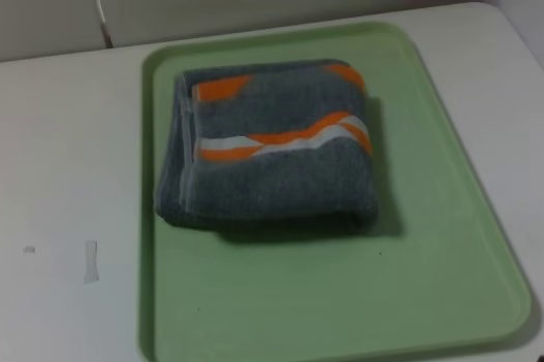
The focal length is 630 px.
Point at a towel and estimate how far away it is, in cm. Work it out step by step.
Position in the image: (185, 139)
Edges: (167, 146), (371, 143)
Size in pixels = √((371 − 167)² + (146 − 143)²) = 204 px
Actual size ≈ 16.4 cm
Distance from the camera = focal length × actual size / size in pixels = 630 × 16.4 / 204 = 50.6 cm
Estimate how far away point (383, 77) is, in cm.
59.6
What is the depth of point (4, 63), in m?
0.634
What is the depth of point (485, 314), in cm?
43.5
